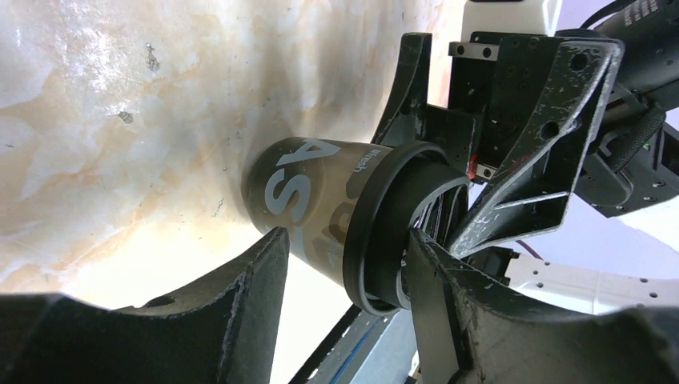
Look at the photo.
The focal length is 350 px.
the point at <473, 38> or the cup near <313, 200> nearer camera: The cup near <313, 200>.
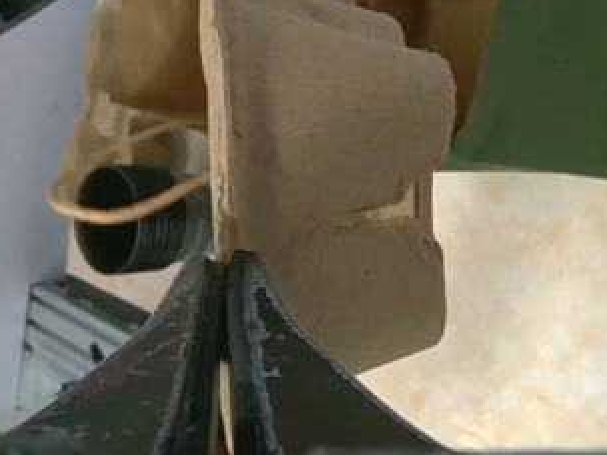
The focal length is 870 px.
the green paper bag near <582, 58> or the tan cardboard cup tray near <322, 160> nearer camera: The tan cardboard cup tray.
